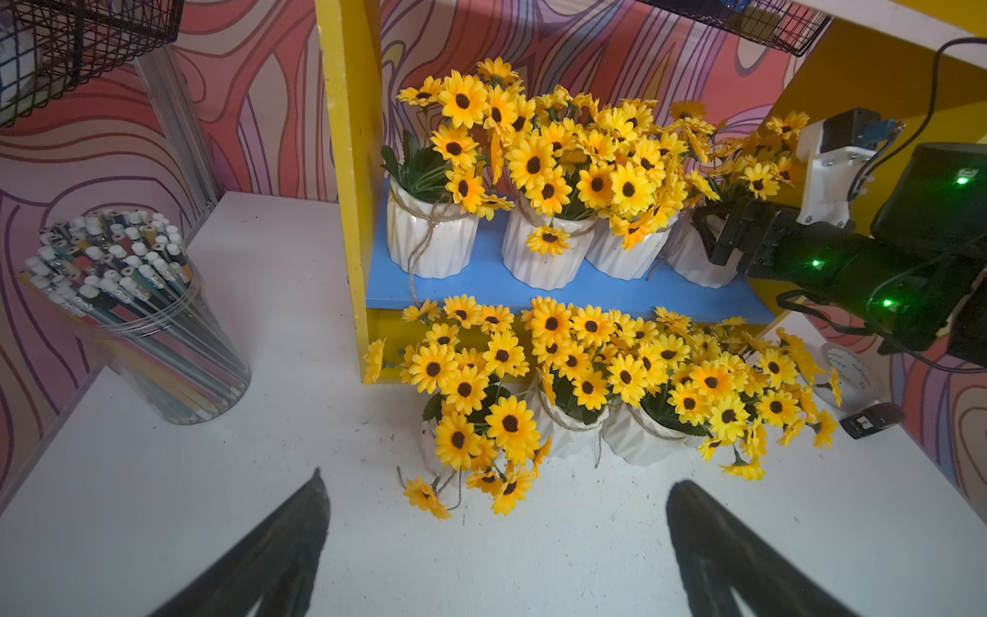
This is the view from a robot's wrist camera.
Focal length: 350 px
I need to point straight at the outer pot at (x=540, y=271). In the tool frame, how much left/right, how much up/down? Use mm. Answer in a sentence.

In the end effector's frame, pointing the fingers straight at the outer pot at (x=540, y=271) calls for a shift of 45mm right and 44mm down.

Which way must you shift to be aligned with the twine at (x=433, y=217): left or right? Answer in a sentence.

In the photo, the twine at (x=433, y=217) is found to the left of the gripper.

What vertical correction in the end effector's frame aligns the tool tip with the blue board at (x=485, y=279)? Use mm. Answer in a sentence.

The gripper's vertical error to the blue board at (x=485, y=279), expressed in its own frame, is 55mm down.

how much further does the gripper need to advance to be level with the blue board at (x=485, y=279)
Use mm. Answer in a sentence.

The axial distance from the jaws to the blue board at (x=485, y=279) is 275mm.

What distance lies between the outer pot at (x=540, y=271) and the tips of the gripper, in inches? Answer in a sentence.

The distance from the fingertips to the outer pot at (x=540, y=271) is 10.8in.

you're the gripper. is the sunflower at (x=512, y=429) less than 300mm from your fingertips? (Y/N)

Y

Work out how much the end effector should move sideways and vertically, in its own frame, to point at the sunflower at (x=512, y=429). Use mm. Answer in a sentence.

Aligning the claw with the sunflower at (x=512, y=429) in the gripper's frame takes 12mm right and 104mm down.

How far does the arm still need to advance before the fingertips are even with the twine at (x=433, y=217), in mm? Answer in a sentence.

The approach-axis offset between the TCP and the twine at (x=433, y=217) is 236mm.

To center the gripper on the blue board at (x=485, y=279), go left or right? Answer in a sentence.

In the photo, the blue board at (x=485, y=279) is found to the left of the gripper.

